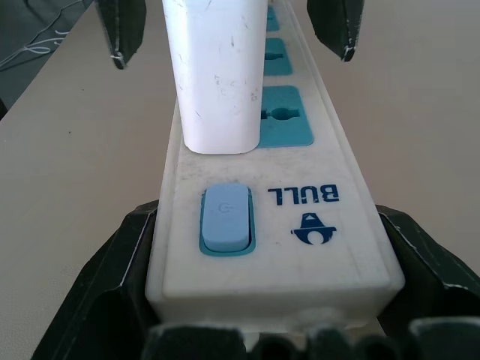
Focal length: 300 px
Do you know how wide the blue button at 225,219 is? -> Approximately 1.2cm
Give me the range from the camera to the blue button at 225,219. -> Approximately 6.9cm
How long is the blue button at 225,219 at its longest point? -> Approximately 1.7cm
